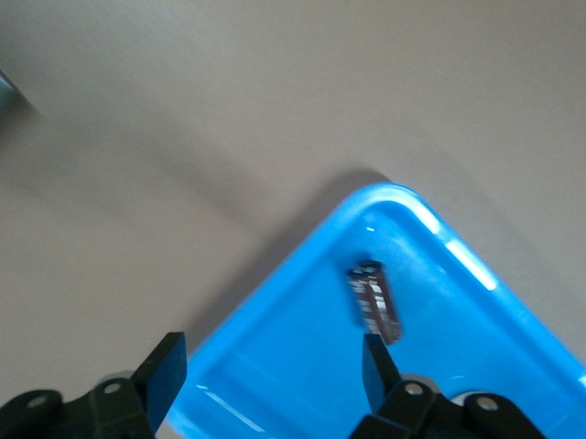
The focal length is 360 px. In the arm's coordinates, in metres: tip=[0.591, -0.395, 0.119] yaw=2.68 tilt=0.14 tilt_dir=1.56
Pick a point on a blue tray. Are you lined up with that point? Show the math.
Blue tray: at (277, 374)
Where the gripper would land: (273, 283)
Error right in the image ≈ -0.001 m
Error up in the image ≈ -0.097 m
Image right, in the arm's axes = (cos(yaw), sin(yaw)) = (cos(2.68), sin(2.68)) = (-0.895, 0.445)
Image up, in the arm's axes = (-sin(yaw), cos(yaw)) = (-0.445, -0.895)
Move = error right * image right + error up * image up = -0.001 * (-0.895, 0.445) + (-0.097) * (-0.445, -0.895) = (0.044, 0.086) m
New position = tip + move = (0.591, -0.395) + (0.044, 0.086) = (0.635, -0.309) m
Length of the move = sqrt(0.044^2 + 0.086^2) = 0.097 m
Lined up (within 0.02 m)? 0.097 >= 0.02, so no
